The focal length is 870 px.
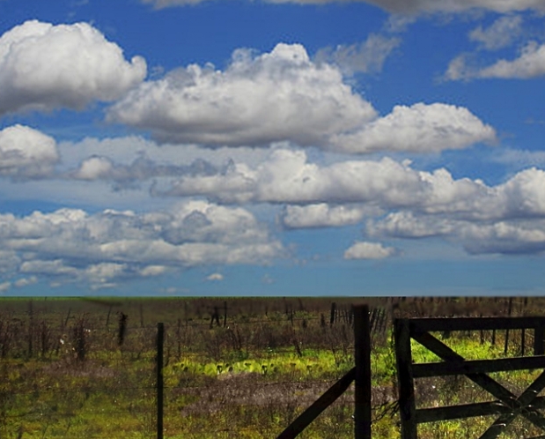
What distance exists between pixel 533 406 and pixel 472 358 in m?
0.98

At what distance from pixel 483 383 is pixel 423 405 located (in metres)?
1.12

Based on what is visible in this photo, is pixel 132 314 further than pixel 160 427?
Yes

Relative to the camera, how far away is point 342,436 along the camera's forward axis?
11.8 m

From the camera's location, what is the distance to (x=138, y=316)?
1503cm

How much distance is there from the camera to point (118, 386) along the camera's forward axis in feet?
44.3

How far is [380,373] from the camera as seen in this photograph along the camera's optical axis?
11.4 m

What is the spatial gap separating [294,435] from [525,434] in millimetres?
2927

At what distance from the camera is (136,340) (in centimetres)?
1474

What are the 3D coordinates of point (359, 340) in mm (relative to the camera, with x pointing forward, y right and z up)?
(11457, 1143, -1584)

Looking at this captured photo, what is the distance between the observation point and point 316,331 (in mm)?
14728

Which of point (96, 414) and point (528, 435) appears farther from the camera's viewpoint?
point (96, 414)

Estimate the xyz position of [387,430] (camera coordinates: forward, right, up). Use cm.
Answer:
(1145, 151, -275)

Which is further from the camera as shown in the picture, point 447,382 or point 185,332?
point 185,332

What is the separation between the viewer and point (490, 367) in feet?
35.4

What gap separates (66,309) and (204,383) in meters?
3.07

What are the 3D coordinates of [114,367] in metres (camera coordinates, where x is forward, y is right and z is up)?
(14.36, -2.57, -2.39)

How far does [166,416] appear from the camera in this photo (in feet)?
42.3

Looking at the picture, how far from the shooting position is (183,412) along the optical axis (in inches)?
511

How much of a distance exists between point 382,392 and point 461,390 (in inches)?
40.7

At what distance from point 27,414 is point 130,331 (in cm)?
232
